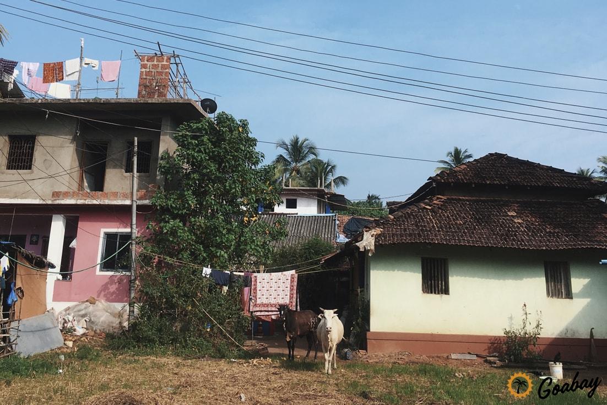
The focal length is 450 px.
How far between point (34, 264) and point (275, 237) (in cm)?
737

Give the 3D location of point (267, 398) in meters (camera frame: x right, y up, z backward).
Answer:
(-0.66, -3.61, -8.34)

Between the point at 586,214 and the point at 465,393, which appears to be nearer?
the point at 465,393

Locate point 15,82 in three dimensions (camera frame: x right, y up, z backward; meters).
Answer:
(-10.50, 4.36, -16.47)

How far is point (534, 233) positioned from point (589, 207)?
3.36 meters

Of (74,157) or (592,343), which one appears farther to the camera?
(74,157)

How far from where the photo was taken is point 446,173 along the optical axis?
648 inches

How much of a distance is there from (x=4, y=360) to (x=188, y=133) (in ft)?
26.9

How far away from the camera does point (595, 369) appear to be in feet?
40.6

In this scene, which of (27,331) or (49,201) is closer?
(27,331)

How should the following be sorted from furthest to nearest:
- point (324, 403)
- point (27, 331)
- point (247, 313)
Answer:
point (247, 313)
point (27, 331)
point (324, 403)

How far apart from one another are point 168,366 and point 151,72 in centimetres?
1082

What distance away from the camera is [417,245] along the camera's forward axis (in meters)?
13.7

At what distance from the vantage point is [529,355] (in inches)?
510

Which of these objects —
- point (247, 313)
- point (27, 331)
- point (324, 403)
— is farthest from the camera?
point (247, 313)

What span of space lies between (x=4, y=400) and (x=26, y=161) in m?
11.3

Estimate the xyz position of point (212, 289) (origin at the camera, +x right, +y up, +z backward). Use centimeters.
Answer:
(-280, -267, -1385)

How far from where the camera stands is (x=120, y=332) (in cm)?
1409

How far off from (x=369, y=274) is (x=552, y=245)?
540cm

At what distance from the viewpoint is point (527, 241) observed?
44.0 feet

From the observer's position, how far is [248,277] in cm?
1552

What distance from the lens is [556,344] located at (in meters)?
13.2

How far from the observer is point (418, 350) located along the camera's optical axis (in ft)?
43.4
